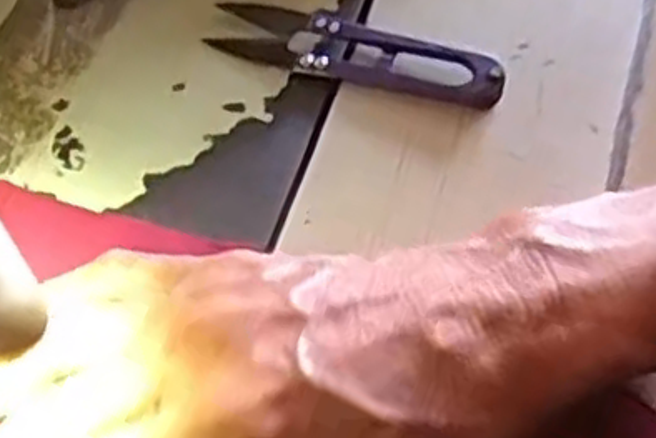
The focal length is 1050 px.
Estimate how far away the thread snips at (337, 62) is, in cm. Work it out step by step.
Edges: (206, 39), (502, 96)
Actual size ≈ 10.3 cm
Size in the image = √((502 - 206)² + (96 - 39)²) = 301 px
Distance = focal length × actual size / size in the image = 1050 × 10.3 / 301 = 35.9 cm
